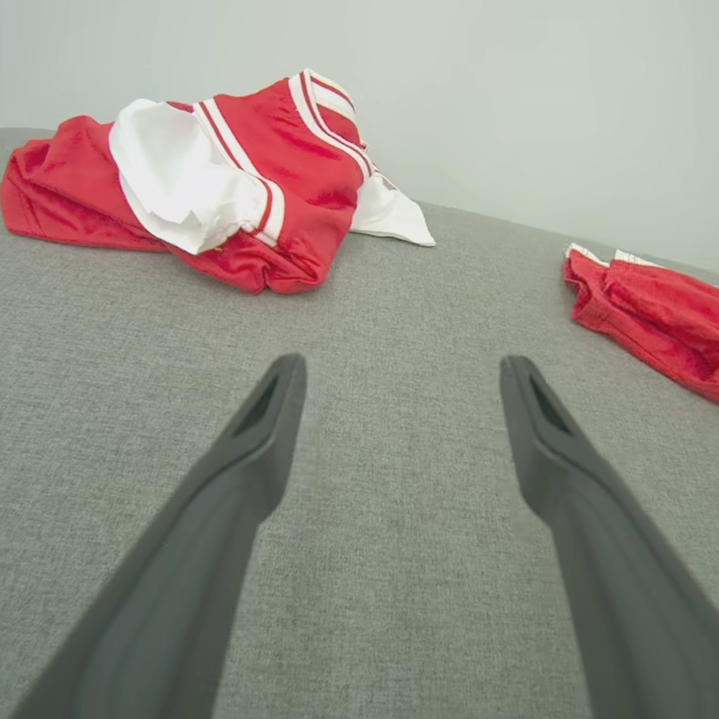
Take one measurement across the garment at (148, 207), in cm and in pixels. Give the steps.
Actual size ≈ 24.1 cm
Opposite edges: (15, 232), (376, 167)
Size in pixels = √((376 − 15)² + (232 − 167)²) = 367 px
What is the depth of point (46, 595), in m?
0.155
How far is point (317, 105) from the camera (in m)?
0.359
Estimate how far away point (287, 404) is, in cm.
8.8
